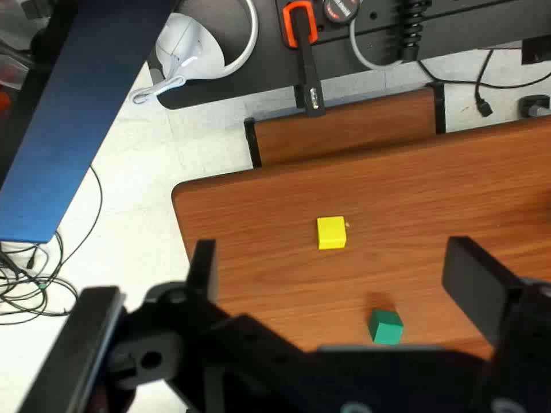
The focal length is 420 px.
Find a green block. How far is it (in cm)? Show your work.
Pixel: (385, 322)
Opposite edges: (368, 325), (403, 330)
Apparent span = sqrt((403 - 368)^2 + (330 - 325)^2) = 35 px
Physical span: about 4.2 cm
Distance = focal length * physical span / apparent span = 420 * 4.2 / 35 = 50.4 cm
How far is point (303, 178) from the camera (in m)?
0.48
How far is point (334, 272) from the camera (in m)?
0.52
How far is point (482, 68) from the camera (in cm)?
115.9
